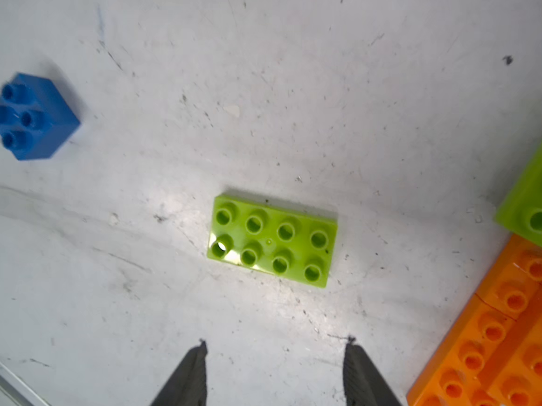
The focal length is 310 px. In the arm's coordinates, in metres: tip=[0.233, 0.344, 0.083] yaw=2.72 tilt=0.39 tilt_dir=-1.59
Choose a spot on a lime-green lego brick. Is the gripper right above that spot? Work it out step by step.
Lime-green lego brick: at (264, 238)
Spot straight below the gripper: (299, 283)
Error right in the picture: about -0.018 m
Error up in the picture: about 0.020 m
Picture right, in the arm's axes = (cos(yaw), sin(yaw)) = (cos(2.72), sin(2.72)) = (-0.912, 0.409)
Picture up, in the arm's axes = (-sin(yaw), cos(yaw)) = (-0.409, -0.912)
Move = error right * picture right + error up * picture up = -0.018 * (-0.912, 0.409) + 0.020 * (-0.409, -0.912) = (0.008, -0.026) m
Target = tip + move = (0.233, 0.344) + (0.008, -0.026) = (0.241, 0.318) m
Distance to move = sqrt(0.008^2 + (-0.026)^2) = 0.027 m
Lined up (within 0.02 m)? 0.027 >= 0.02, so no
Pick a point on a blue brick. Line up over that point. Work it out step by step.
Blue brick: at (31, 116)
Spot straight below the gripper: (299, 283)
Error right in the picture: about -0.141 m
Error up in the picture: about 0.076 m
Picture right, in the arm's axes = (cos(yaw), sin(yaw)) = (cos(2.72), sin(2.72)) = (-0.912, 0.409)
Picture up, in the arm's axes = (-sin(yaw), cos(yaw)) = (-0.409, -0.912)
Move = error right * picture right + error up * picture up = -0.141 * (-0.912, 0.409) + 0.076 * (-0.409, -0.912) = (0.098, -0.127) m
Target = tip + move = (0.233, 0.344) + (0.098, -0.127) = (0.331, 0.217) m
Distance to move = sqrt(0.098^2 + (-0.127)^2) = 0.160 m
Lined up before moving (within 0.02 m)? 0.160 >= 0.02, so no
